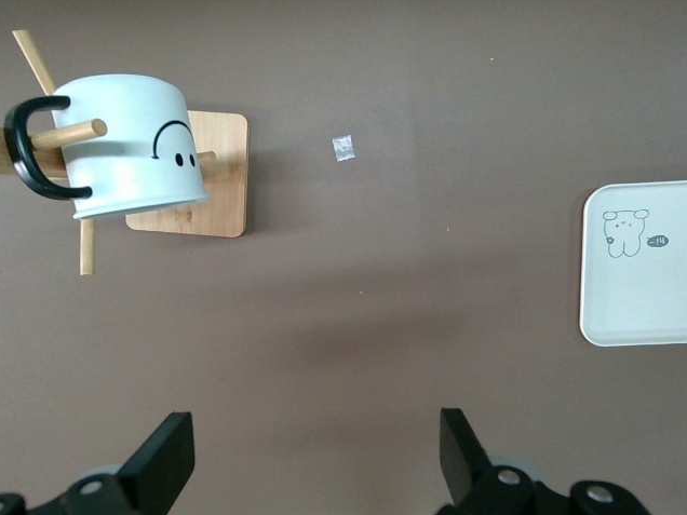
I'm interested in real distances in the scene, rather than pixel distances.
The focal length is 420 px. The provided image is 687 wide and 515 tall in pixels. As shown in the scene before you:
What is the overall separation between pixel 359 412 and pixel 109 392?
0.37 m

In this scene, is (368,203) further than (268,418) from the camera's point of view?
No

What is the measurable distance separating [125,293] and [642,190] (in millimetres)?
709

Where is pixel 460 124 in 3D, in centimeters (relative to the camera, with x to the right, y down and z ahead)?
(15.0, -17.0, 53.6)

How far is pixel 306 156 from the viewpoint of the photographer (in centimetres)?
55.0

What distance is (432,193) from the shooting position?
0.55m

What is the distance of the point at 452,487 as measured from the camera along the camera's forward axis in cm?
13.2

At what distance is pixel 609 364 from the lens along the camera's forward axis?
1.884 ft

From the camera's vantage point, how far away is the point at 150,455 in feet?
0.39

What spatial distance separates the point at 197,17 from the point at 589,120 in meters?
0.52

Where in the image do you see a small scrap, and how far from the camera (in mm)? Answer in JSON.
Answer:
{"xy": [345, 146], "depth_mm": 546}

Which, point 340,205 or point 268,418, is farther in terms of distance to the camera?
point 268,418

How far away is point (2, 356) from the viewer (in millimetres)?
611

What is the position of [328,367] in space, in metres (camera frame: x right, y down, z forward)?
(-0.021, 0.156, 0.592)

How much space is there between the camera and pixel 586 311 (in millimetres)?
561

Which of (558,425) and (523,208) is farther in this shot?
(558,425)

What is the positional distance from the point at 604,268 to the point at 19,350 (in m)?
0.83

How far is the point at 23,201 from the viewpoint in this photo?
576 mm
